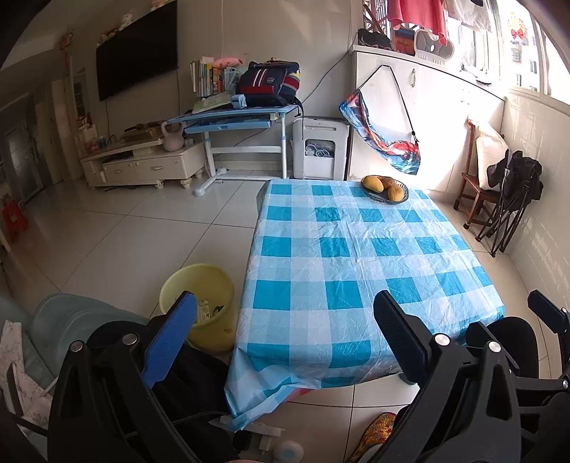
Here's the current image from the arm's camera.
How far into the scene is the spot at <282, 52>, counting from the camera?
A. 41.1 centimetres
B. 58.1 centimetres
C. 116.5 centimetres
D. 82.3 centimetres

C.

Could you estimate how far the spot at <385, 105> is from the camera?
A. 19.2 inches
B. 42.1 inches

B.

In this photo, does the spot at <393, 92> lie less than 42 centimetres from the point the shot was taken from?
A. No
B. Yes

A.

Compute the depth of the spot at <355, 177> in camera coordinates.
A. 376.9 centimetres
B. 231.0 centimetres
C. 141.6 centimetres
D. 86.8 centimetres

C.

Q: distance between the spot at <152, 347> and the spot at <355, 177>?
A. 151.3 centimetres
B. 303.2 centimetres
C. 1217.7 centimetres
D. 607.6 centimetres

A.

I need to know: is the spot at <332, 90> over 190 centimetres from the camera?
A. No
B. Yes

A.

